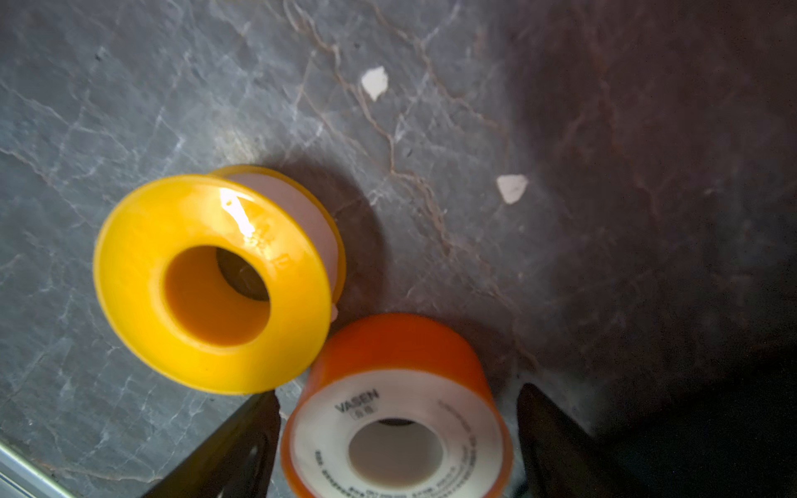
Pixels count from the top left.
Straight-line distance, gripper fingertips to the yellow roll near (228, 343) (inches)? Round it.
2 in
